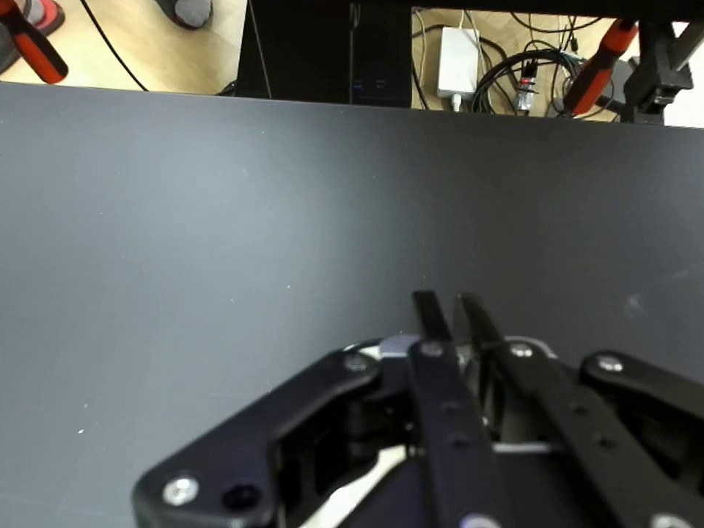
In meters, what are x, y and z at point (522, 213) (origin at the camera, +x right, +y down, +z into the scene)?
(0.103, -0.031, 0.324)

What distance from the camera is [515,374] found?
0.386 feet

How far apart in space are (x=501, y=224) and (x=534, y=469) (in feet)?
0.803

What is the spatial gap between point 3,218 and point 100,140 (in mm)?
73

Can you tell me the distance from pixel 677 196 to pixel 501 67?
1.021 m

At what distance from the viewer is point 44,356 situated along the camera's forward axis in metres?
0.293

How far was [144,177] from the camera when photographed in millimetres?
331

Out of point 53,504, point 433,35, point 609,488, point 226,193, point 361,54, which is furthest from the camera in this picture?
point 433,35

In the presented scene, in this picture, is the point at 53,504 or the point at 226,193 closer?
the point at 53,504

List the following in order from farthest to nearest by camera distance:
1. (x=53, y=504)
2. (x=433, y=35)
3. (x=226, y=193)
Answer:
(x=433, y=35)
(x=226, y=193)
(x=53, y=504)

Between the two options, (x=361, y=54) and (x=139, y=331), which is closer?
(x=139, y=331)

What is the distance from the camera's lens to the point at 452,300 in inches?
12.00

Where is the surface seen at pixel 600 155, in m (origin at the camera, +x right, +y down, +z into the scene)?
(0.155, -0.068, 0.337)

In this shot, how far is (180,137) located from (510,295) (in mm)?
224

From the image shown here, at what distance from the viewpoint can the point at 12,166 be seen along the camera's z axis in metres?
0.334

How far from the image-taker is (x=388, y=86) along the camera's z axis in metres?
0.709

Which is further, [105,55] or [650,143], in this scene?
[105,55]

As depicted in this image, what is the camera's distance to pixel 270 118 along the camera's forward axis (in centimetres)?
34.5

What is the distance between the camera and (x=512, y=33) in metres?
1.327

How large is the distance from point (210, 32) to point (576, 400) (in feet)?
4.807

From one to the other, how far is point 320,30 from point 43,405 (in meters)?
0.338

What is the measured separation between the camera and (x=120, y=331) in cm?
29.8

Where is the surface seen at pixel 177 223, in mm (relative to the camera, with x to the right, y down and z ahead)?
(-104, -24, 321)
